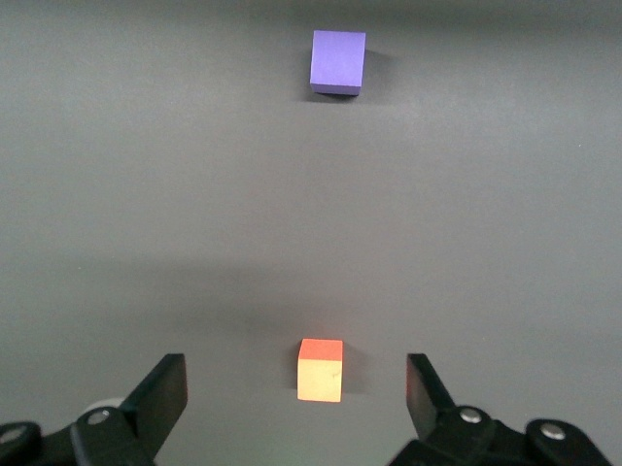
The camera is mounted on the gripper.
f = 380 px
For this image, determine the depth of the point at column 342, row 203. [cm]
The camera is 52.5 cm from the point at column 342, row 203.
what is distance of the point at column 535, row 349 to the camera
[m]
Around 0.541 m.
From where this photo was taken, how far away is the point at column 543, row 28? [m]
0.468 m.
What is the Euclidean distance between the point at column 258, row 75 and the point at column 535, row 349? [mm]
approx 551 mm
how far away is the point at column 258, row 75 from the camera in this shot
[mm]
Depth: 503 mm.
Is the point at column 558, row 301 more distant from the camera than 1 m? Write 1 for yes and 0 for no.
0
